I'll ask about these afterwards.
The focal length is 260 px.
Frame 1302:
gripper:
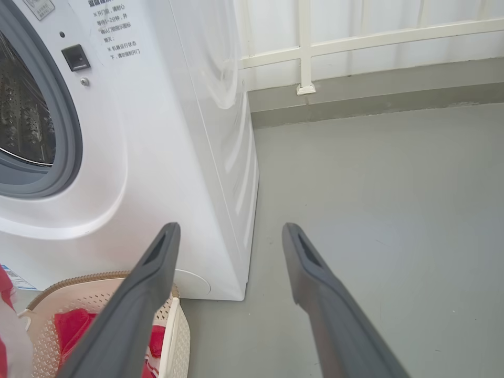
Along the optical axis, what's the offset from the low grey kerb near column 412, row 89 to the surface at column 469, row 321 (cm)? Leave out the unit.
-51.3
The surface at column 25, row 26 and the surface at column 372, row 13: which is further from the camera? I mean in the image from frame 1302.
surface at column 372, row 13
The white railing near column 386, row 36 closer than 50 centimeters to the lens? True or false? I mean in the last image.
false
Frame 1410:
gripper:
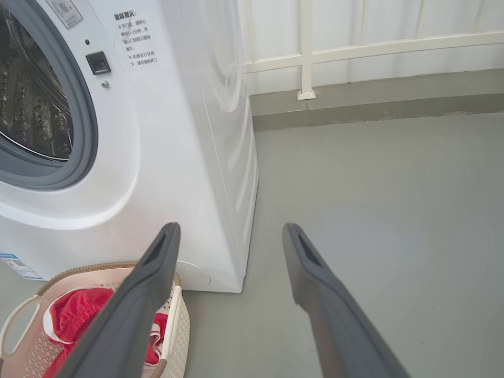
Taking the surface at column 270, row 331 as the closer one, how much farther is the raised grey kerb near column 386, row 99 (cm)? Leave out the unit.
51.5
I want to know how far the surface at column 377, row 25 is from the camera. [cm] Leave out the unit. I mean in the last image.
94.3
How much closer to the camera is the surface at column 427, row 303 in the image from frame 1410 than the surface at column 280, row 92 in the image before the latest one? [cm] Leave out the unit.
59.4
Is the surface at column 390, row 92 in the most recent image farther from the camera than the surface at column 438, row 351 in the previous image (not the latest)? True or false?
true
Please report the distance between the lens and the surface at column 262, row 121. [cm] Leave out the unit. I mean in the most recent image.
100.8
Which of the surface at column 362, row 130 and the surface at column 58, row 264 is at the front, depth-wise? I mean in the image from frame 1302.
surface at column 58, row 264
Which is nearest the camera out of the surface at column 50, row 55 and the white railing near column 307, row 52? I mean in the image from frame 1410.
surface at column 50, row 55
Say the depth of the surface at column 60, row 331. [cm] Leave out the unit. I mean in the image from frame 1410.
33.4
